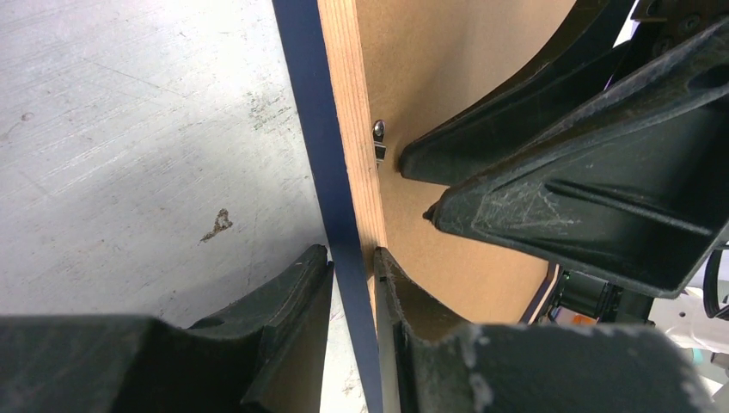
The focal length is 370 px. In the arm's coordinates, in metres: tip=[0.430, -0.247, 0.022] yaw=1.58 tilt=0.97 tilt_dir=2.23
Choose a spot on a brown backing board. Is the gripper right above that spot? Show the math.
Brown backing board: pixel (444, 47)
Spot straight below the gripper: (349, 253)
Error right in the picture ≈ 0.065 m
Error up in the picture ≈ 0.078 m
Picture right, in the arm's axes = (cos(yaw), sin(yaw)) = (cos(1.58), sin(1.58)) = (-0.009, 1.000)
Picture up, in the arm's axes = (-sin(yaw), cos(yaw)) = (-1.000, -0.009)
Move = error right × picture right + error up × picture up = 0.065 × (-0.009, 1.000) + 0.078 × (-1.000, -0.009) = (-0.079, 0.064) m
New position = tip + move = (0.430, -0.247) + (-0.079, 0.064) = (0.351, -0.183) m
Distance to move = √((-0.079)² + 0.064²) = 0.102 m
Lined up (within 0.02 m)? 0.102 ≥ 0.02, so no
